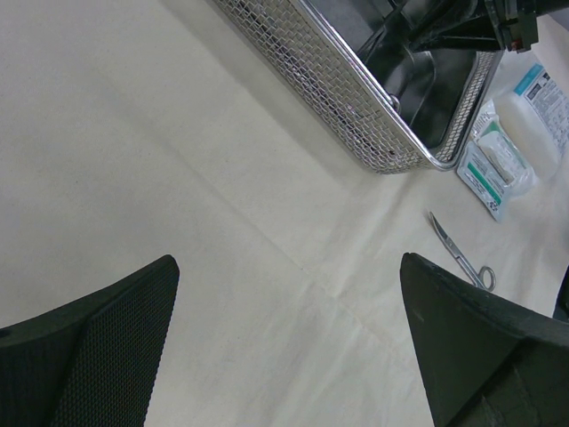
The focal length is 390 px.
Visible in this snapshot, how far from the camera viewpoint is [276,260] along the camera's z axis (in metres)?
0.280

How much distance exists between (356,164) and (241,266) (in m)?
0.138

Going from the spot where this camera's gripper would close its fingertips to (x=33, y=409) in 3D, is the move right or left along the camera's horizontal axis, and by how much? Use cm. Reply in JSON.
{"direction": "left", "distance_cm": 4.5}

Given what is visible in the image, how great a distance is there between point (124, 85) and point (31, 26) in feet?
0.180

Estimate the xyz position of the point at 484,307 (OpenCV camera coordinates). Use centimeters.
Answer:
(4.7, 2.2, 8.9)

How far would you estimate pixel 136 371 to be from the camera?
0.108 metres

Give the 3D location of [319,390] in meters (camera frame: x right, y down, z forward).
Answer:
(0.027, 0.133, 0.288)

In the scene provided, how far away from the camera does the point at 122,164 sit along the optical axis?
231 mm

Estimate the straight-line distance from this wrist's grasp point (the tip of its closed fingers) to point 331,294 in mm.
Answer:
164

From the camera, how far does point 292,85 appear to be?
301mm

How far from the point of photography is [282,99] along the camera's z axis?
0.976 feet

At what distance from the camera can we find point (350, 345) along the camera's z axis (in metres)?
0.308

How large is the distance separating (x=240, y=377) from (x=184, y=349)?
0.045 meters

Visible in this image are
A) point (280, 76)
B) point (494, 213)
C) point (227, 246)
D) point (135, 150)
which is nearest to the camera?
point (135, 150)

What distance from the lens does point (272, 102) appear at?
0.293 m

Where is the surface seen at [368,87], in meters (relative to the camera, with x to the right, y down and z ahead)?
(0.056, -0.083, 0.252)

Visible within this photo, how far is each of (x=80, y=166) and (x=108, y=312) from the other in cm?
15.5

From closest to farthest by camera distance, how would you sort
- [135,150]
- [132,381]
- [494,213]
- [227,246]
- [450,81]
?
[132,381] < [135,150] < [227,246] < [450,81] < [494,213]

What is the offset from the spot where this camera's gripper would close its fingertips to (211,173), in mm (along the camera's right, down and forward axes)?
(-51, -47, 111)

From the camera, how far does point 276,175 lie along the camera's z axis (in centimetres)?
28.8

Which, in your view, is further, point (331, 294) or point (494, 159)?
point (494, 159)

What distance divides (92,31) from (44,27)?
0.081 feet

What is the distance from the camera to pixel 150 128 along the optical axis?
24.2 cm

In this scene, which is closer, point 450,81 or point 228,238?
point 228,238

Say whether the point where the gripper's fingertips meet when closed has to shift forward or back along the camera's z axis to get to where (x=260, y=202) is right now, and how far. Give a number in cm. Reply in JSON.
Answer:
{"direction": "forward", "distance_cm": 12.9}

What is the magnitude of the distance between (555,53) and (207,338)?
641mm
